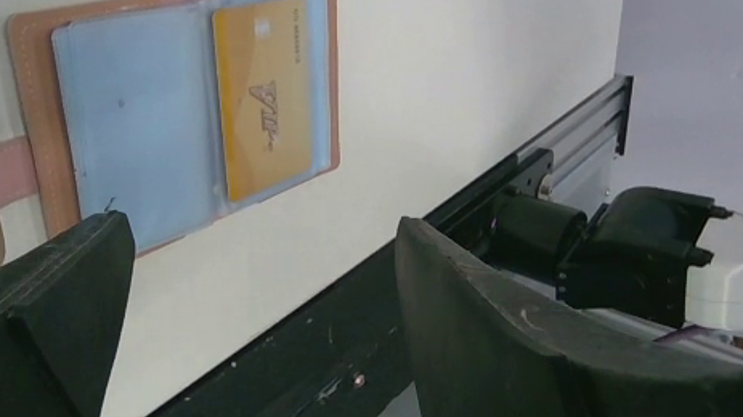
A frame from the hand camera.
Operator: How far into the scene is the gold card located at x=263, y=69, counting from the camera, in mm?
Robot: The gold card located at x=263, y=69 lies at roughly 277 millimetres from the camera.
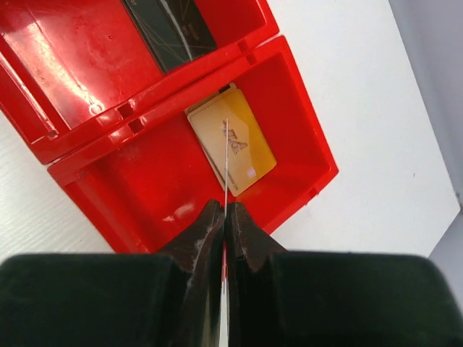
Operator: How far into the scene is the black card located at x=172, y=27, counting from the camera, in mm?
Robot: The black card located at x=172, y=27 lies at roughly 236 millimetres from the camera.
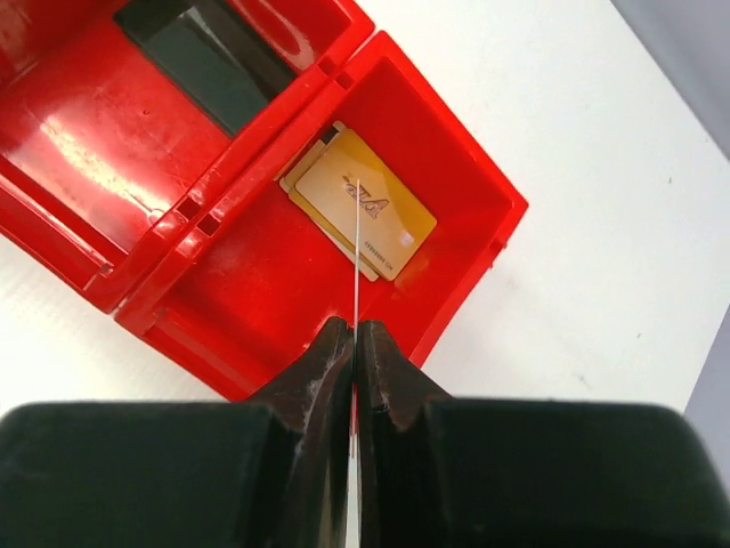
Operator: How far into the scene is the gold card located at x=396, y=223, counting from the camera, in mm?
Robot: The gold card located at x=396, y=223 lies at roughly 284 millimetres from the camera.
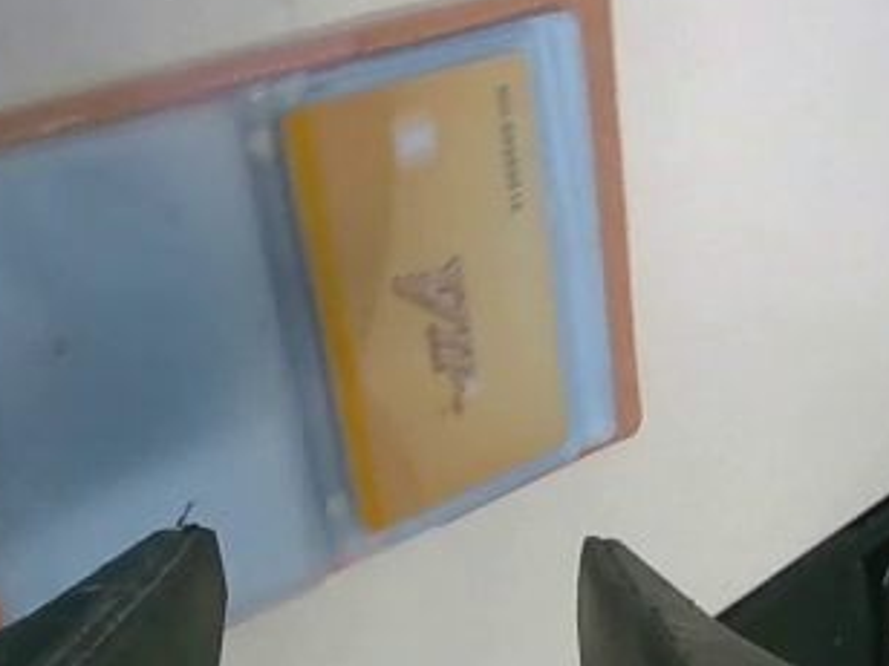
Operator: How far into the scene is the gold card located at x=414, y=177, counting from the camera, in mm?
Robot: The gold card located at x=414, y=177 lies at roughly 210 millimetres from the camera.
